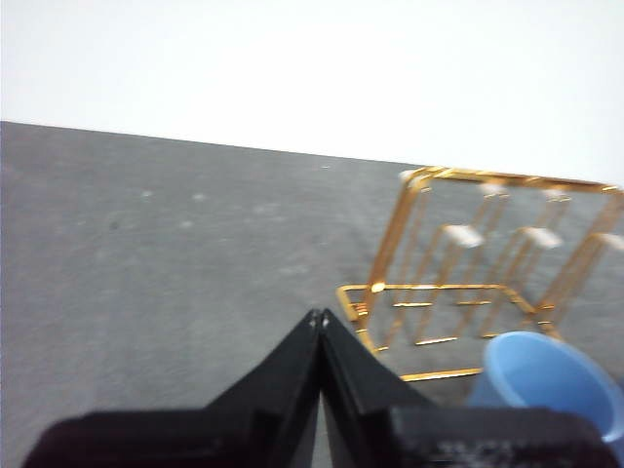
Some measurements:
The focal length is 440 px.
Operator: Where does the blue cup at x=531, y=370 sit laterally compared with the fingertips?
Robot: right by 15 cm
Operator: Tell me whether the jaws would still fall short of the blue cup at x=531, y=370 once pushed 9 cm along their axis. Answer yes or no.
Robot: yes
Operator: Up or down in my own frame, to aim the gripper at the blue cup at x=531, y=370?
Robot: down
